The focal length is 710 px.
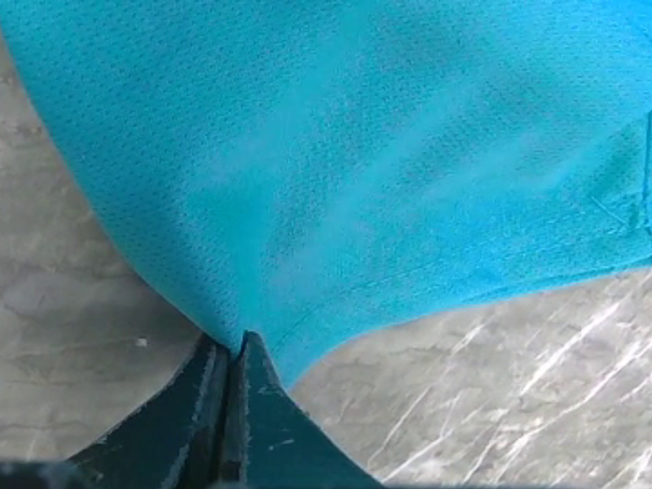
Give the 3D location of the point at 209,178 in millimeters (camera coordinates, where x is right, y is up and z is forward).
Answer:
(-23, 13, 137)

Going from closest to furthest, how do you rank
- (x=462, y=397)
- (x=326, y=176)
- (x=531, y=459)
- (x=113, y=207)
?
(x=113, y=207) → (x=326, y=176) → (x=462, y=397) → (x=531, y=459)

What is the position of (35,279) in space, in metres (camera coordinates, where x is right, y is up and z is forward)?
(-0.060, -0.007, 0.142)

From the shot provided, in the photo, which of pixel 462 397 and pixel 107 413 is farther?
pixel 462 397

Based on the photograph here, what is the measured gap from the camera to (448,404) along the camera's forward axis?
216 millimetres

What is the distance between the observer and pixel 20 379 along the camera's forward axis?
15.2 centimetres

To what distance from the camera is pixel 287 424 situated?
0.093 m

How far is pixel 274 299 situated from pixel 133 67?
0.203 ft

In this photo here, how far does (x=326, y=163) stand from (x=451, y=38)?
1.40 inches

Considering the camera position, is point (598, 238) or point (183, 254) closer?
point (183, 254)

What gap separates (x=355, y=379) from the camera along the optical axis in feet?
0.637

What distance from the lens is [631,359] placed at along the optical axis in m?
0.243

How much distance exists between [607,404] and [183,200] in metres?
0.181

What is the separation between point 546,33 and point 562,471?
0.170 meters

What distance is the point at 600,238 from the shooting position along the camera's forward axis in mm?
192

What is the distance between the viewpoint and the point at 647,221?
19.4 centimetres

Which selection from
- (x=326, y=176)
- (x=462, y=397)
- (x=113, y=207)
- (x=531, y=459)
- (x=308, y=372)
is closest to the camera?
(x=113, y=207)

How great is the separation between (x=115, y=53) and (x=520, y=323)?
5.53 inches

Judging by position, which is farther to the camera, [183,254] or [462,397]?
[462,397]

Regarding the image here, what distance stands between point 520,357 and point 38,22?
0.164 metres

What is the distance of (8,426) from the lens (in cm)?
15.6

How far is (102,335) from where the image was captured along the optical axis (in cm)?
15.5

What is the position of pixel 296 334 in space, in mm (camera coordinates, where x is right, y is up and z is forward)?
(-7, -22, 170)
